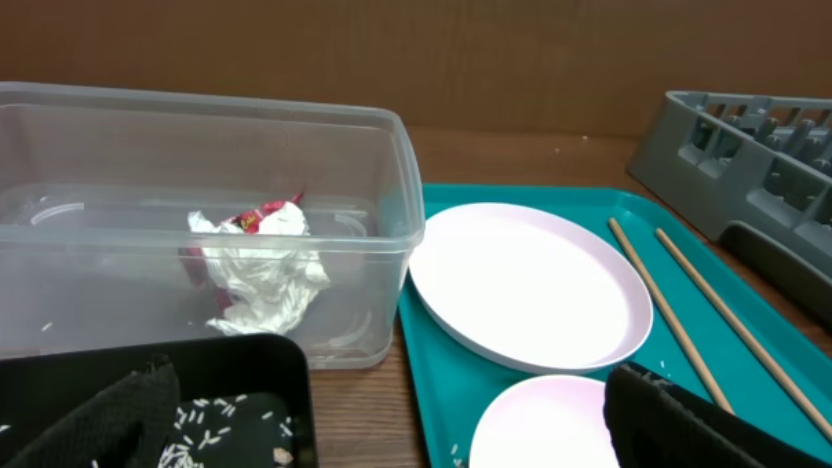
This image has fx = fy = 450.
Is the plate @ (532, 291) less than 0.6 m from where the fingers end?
Yep.
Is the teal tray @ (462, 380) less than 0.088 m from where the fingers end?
Nope.
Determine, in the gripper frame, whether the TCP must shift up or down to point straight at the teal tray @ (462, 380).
Down.
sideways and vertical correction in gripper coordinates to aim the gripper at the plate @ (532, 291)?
Right 0.110 m / down 0.133 m.
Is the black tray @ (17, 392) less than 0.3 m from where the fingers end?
Yep.
